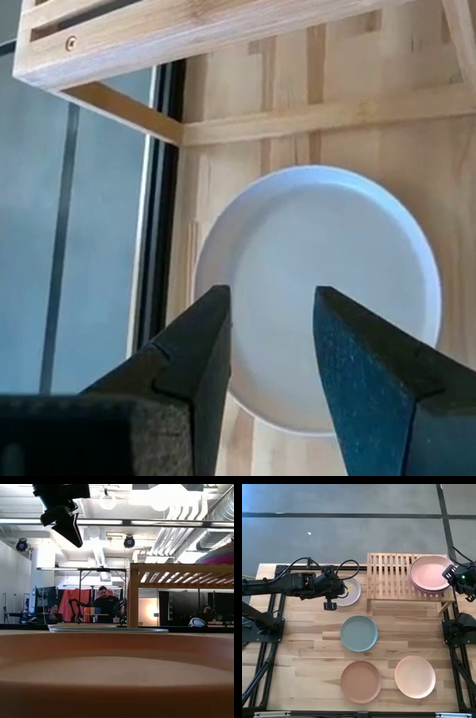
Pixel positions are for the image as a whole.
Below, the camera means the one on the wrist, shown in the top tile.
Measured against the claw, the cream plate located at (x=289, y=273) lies right.
